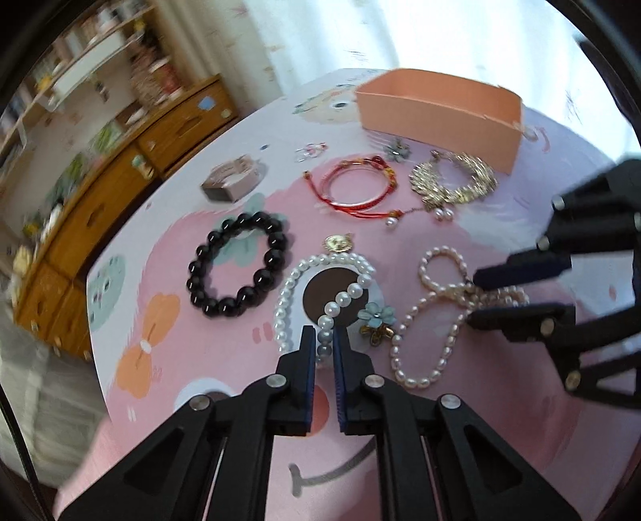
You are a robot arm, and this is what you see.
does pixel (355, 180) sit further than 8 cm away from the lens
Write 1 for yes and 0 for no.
1
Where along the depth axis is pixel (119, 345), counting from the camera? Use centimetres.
Depth: 18.2 cm.
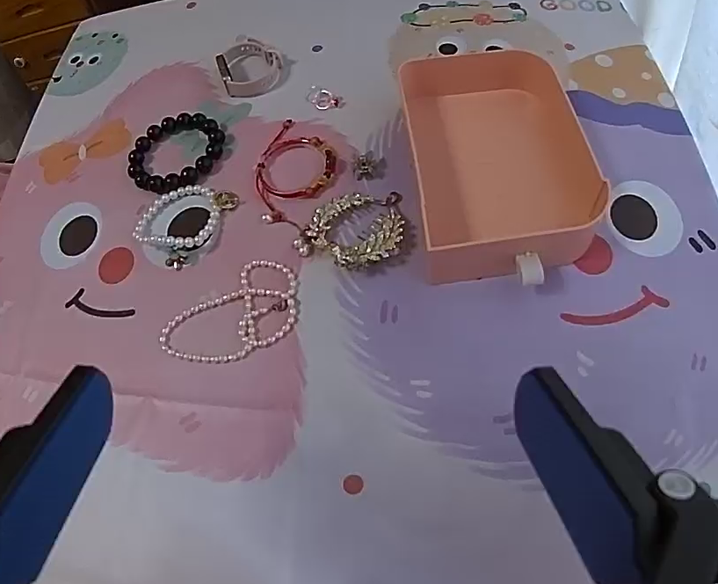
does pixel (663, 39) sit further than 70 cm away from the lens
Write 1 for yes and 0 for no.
0
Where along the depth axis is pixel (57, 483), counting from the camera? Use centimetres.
Depth: 8.5 cm.
